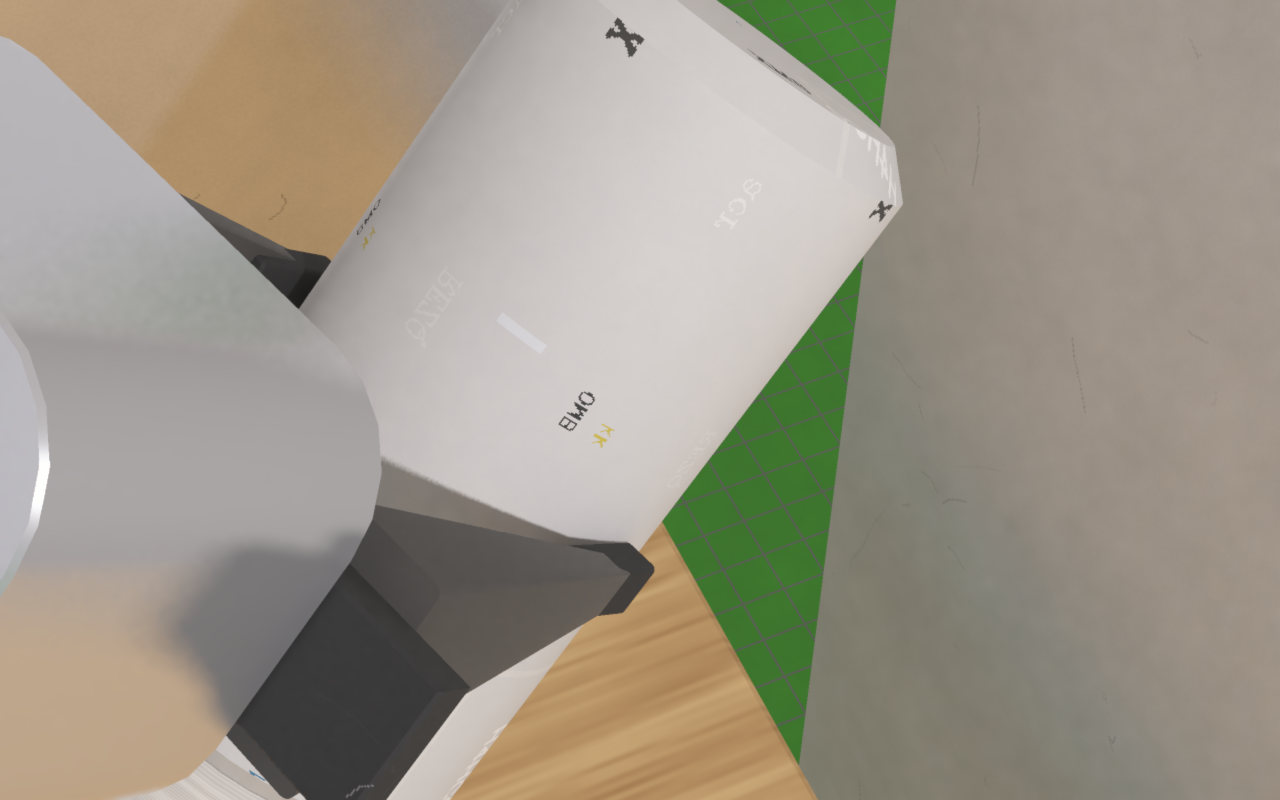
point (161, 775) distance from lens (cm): 20.9
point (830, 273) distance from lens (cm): 28.4
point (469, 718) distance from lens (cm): 29.9
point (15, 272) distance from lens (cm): 17.3
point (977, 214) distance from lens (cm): 58.6
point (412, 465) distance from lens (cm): 27.9
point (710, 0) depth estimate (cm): 30.7
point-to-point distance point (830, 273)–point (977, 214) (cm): 31.2
